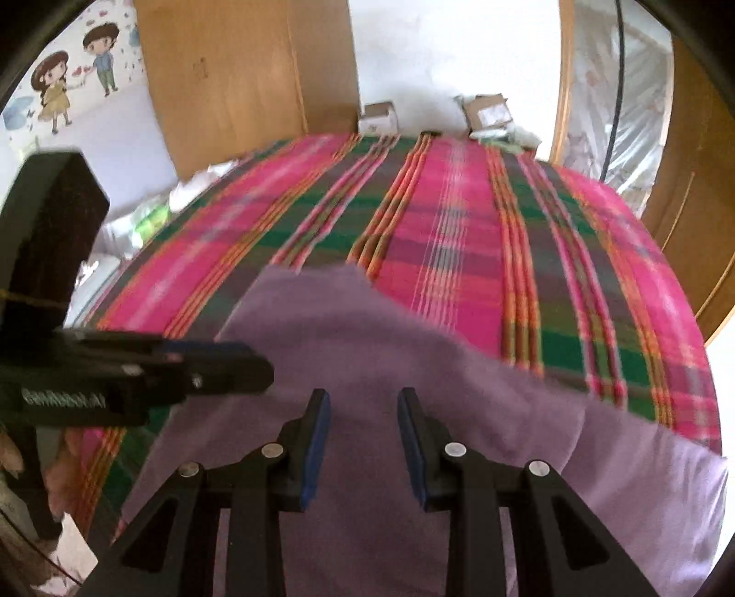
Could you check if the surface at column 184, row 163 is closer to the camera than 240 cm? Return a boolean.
True
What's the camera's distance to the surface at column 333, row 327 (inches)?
6.0
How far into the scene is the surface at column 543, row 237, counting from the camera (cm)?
24.4
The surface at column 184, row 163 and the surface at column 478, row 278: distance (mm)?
1464
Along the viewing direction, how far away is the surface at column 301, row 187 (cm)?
35.1
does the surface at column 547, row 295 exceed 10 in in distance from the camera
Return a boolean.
False
